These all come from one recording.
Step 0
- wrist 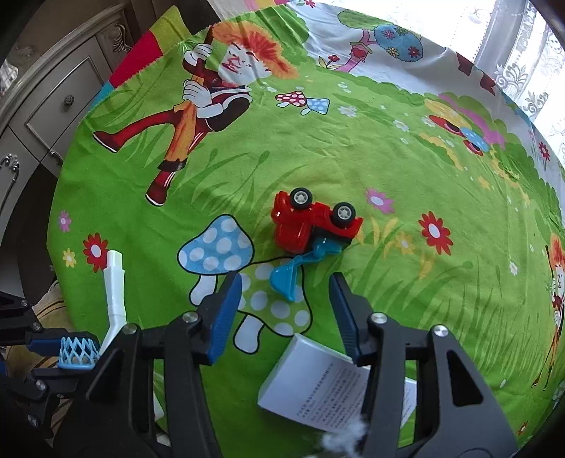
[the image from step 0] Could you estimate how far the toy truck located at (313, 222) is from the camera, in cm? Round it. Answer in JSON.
{"estimate_cm": 12}

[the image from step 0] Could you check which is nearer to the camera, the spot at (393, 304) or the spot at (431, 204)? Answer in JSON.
{"estimate": "spot at (393, 304)"}

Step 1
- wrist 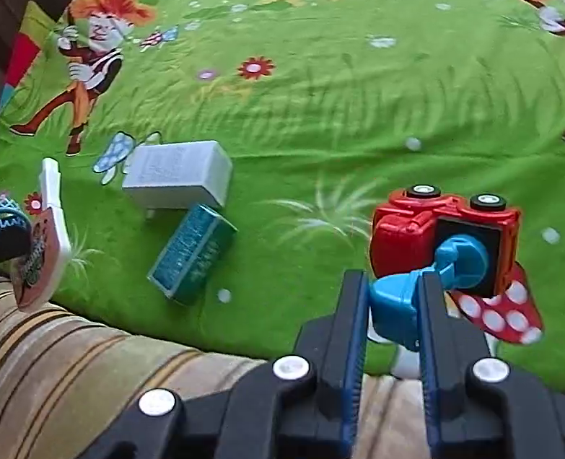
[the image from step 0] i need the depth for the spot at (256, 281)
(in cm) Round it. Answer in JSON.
{"estimate_cm": 14}

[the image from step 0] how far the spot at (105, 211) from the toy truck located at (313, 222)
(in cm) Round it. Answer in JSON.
{"estimate_cm": 18}

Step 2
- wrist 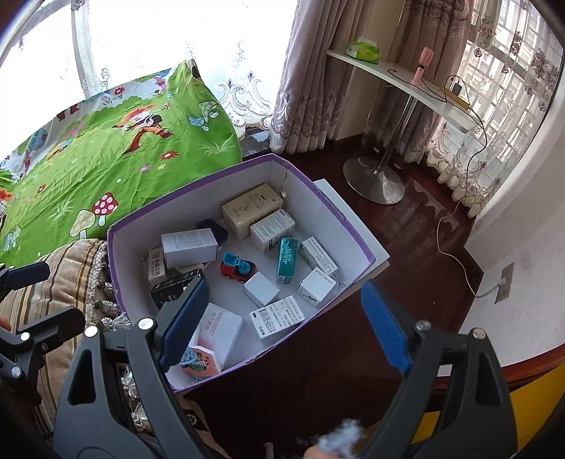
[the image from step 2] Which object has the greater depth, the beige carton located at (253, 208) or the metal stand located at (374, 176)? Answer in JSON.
{"estimate": "metal stand"}

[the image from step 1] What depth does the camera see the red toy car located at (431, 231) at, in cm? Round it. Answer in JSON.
{"estimate_cm": 14}

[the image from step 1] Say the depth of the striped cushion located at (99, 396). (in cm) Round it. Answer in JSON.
{"estimate_cm": 25}

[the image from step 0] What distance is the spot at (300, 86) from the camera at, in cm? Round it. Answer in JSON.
{"estimate_cm": 23}

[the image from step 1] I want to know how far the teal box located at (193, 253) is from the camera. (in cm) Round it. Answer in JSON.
{"estimate_cm": 31}

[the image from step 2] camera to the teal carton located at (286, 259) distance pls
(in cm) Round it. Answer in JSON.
{"estimate_cm": 34}

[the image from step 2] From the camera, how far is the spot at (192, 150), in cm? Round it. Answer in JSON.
{"estimate_cm": 35}

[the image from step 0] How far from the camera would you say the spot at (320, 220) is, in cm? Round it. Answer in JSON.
{"estimate_cm": 12}

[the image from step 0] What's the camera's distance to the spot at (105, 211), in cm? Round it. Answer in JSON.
{"estimate_cm": 14}

